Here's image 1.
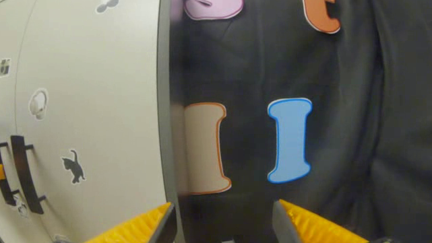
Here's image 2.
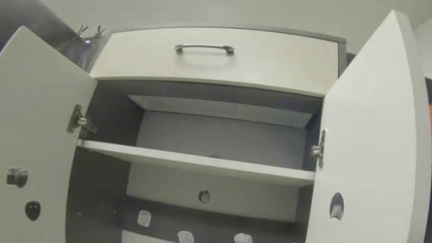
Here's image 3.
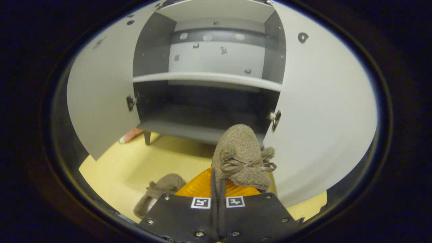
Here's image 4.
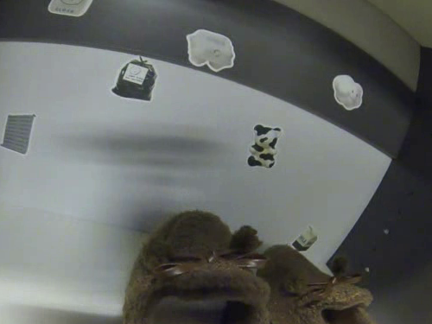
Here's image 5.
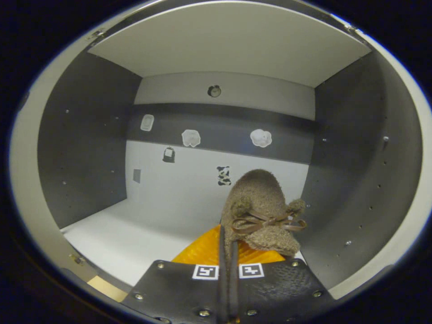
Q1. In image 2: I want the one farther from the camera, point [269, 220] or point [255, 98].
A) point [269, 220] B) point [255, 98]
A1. A) point [269, 220]

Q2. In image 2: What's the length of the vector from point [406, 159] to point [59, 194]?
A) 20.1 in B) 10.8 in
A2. A) 20.1 in

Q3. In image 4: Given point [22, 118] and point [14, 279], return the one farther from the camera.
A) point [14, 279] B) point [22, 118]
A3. B) point [22, 118]

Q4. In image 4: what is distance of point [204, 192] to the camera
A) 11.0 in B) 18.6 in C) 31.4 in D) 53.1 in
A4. A) 11.0 in

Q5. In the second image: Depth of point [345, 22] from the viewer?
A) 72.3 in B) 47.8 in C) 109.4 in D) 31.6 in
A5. A) 72.3 in

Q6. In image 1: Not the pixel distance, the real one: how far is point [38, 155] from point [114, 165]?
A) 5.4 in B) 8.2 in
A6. A) 5.4 in

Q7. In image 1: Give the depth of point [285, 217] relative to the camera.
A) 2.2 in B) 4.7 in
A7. B) 4.7 in

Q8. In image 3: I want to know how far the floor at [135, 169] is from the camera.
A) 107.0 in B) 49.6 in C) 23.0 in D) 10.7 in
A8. D) 10.7 in

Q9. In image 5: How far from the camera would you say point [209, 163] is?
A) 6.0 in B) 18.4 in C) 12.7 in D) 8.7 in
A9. C) 12.7 in

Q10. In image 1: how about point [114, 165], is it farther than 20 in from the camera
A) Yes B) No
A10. B) No

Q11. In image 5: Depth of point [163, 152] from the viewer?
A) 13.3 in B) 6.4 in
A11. A) 13.3 in

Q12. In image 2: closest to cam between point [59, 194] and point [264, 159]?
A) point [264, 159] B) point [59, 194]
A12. B) point [59, 194]

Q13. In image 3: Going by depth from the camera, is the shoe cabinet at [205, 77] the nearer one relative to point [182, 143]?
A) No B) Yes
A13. B) Yes

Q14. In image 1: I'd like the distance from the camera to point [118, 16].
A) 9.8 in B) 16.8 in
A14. A) 9.8 in

